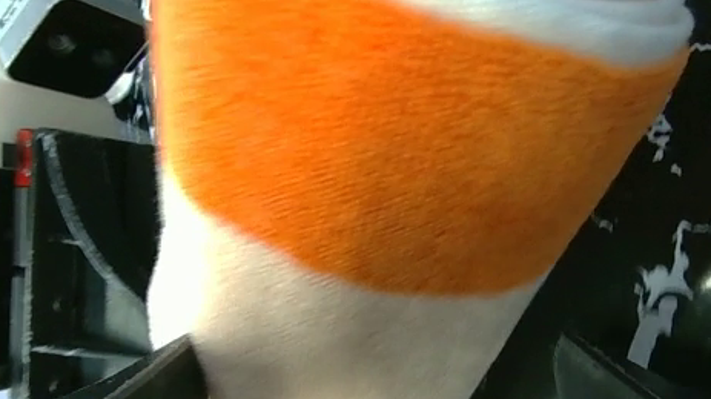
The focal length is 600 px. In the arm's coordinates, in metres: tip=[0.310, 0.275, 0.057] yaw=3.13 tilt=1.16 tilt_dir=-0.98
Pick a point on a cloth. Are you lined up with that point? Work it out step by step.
Cloth: pixel (401, 109)
Where the gripper would land, going straight down: (501, 334)
Offset right in the picture ~ 0.046 m (measured parallel to the ground, though from here the point appears left of the landing spot)
Offset up in the picture ~ 0.045 m
Picture right, in the arm's axes = (cos(yaw), sin(yaw)) = (cos(3.13), sin(3.13)) = (-1.000, 0.012)
Picture up, in the arm's axes = (-sin(yaw), cos(yaw)) = (-0.012, -1.000)
Move = offset right * picture right + offset up * picture up = 0.046 * (-1.000, 0.012) + 0.045 * (-0.012, -1.000) = (-0.047, -0.044) m
Target = tip + move = (0.310, 0.275) + (-0.047, -0.044) = (0.263, 0.231) m
Length of the move = sqrt((-0.047)**2 + (-0.044)**2) = 0.064 m
Lined up (within 0.02 m)? 0.064 >= 0.02, so no
